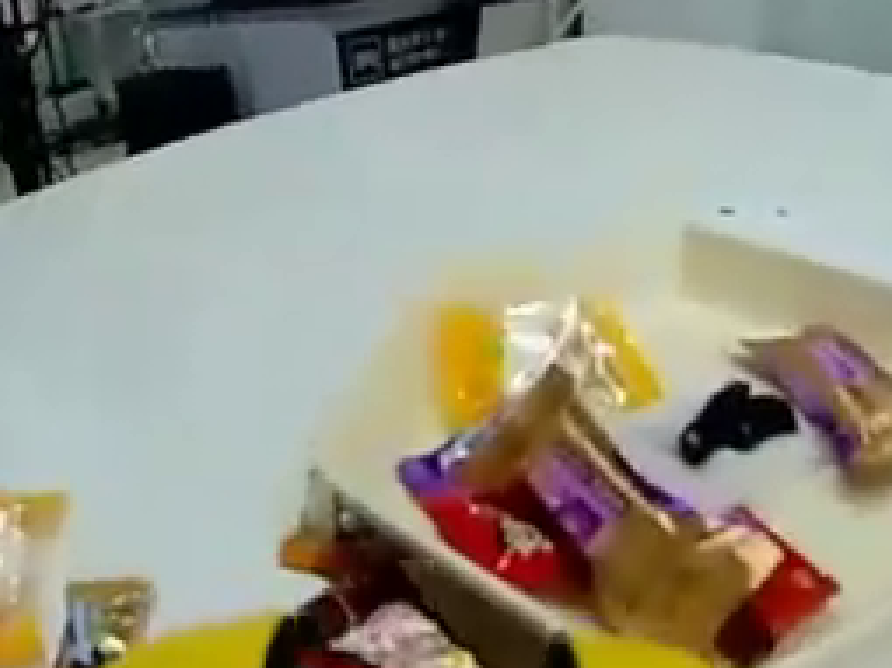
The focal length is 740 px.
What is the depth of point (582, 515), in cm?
16.5
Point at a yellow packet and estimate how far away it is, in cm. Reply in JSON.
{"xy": [491, 354], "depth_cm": 23.9}
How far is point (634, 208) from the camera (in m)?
0.413
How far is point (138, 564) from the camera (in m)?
0.197
